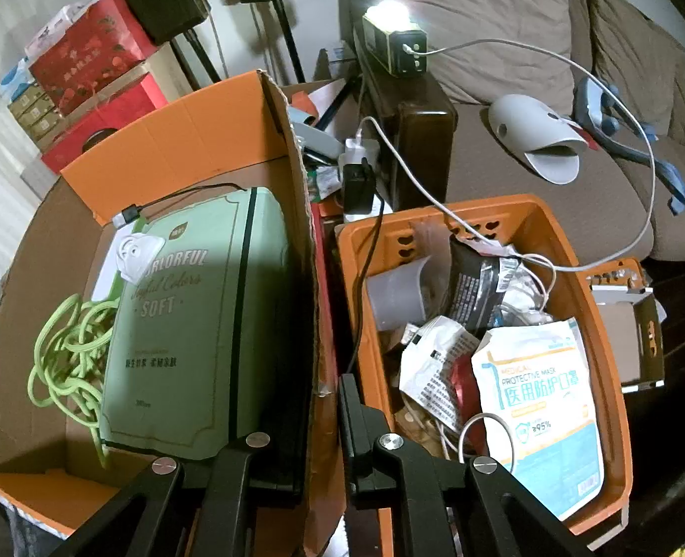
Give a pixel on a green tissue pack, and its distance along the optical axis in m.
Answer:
(199, 320), 0.103 m

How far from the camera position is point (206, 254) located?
11.8 centimetres

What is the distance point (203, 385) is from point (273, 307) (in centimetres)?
4.0

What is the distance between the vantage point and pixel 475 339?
23.4cm

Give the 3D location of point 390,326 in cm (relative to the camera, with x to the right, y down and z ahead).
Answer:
(4.3, 4.3, 27.0)

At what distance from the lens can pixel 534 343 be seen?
0.221 m

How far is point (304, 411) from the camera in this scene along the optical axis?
8.9 centimetres

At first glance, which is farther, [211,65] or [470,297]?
[211,65]

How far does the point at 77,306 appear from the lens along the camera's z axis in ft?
0.567

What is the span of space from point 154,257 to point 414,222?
0.794ft

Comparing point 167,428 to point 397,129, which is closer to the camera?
point 167,428

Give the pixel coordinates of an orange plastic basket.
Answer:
(597, 320)

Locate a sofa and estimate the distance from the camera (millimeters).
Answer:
(535,219), 292 millimeters

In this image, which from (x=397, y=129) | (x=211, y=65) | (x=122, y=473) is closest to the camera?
(x=122, y=473)

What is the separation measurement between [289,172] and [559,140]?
0.470 m

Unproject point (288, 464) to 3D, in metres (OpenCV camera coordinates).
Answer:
(-0.014, 0.049, 0.069)

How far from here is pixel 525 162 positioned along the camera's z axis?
0.474m

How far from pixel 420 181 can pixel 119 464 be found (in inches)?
17.66

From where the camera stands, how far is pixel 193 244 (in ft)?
0.402

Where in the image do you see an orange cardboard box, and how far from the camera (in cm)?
(189, 125), 22.3 cm

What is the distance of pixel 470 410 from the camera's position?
0.644 ft
